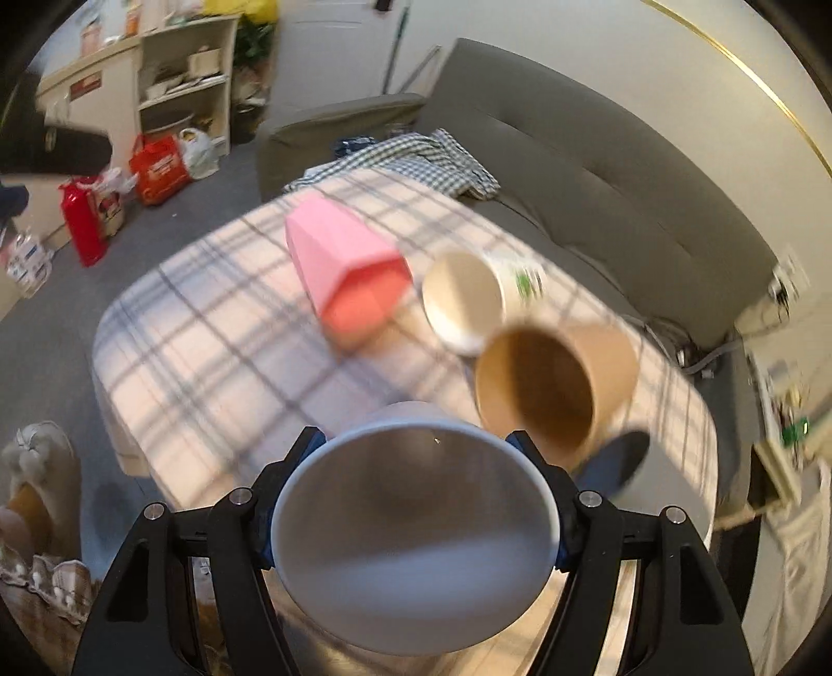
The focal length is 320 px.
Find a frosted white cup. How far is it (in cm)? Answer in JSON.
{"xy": [472, 294], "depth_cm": 21.6}
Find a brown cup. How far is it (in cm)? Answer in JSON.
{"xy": [553, 384], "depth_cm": 23.1}
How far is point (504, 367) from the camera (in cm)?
20.9
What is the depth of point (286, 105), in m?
1.252
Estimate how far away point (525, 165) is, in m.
0.751
